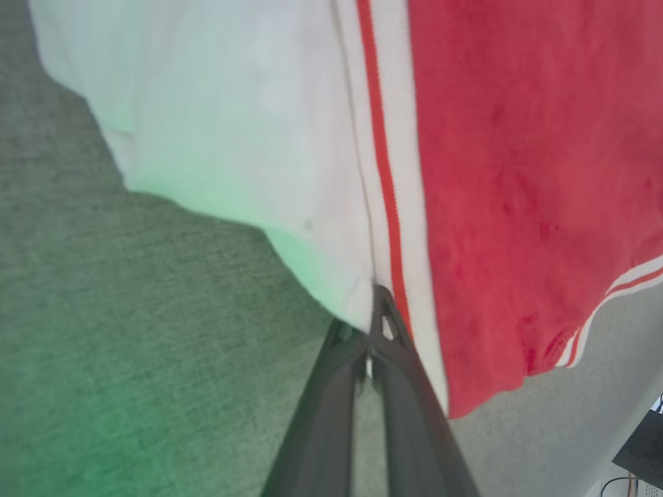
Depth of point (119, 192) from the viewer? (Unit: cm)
8.1 cm.
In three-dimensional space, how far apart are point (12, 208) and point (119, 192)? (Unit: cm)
1.9 cm.
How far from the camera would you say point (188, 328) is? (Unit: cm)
8.7 cm.
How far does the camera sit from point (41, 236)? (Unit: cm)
7.5 cm.
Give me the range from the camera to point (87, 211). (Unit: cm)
7.8 cm.
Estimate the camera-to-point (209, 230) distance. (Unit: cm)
8.9 cm.
